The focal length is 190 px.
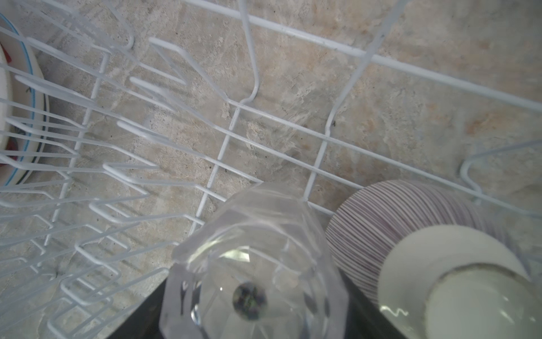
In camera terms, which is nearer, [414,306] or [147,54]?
[414,306]

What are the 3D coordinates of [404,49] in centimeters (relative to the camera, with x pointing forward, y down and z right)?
(16.4, -9.7, 12.8)

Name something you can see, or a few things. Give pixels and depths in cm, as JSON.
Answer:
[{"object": "purple-striped bowl", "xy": [381, 223], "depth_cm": 11.3}]

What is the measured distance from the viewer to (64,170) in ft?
0.725

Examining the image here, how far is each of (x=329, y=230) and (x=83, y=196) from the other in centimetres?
26.4

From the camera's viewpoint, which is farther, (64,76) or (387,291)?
(64,76)

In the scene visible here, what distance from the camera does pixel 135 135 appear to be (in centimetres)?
20.7

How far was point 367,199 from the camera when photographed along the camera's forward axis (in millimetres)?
128

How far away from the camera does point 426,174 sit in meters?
0.157

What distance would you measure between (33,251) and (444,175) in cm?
43.8

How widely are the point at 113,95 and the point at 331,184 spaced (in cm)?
24.8

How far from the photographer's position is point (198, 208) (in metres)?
0.193

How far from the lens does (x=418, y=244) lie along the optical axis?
9.8 centimetres

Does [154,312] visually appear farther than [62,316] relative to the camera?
No

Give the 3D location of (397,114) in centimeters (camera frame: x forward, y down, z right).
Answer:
(16.4, -4.4, 12.2)

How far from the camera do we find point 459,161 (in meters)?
0.155

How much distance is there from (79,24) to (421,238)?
14.71 inches

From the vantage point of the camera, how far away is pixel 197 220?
189 millimetres
